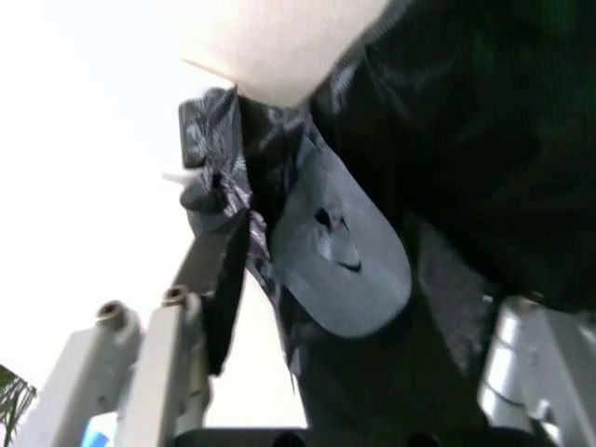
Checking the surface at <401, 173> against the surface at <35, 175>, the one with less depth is the surface at <401, 173>.
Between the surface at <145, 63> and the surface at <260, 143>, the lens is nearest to the surface at <260, 143>.
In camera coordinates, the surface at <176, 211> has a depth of twenty-two centimetres.
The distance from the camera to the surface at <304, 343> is thirteen centimetres.
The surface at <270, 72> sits fifteen centimetres from the camera.
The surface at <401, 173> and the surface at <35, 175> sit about thirty-one centimetres from each other.
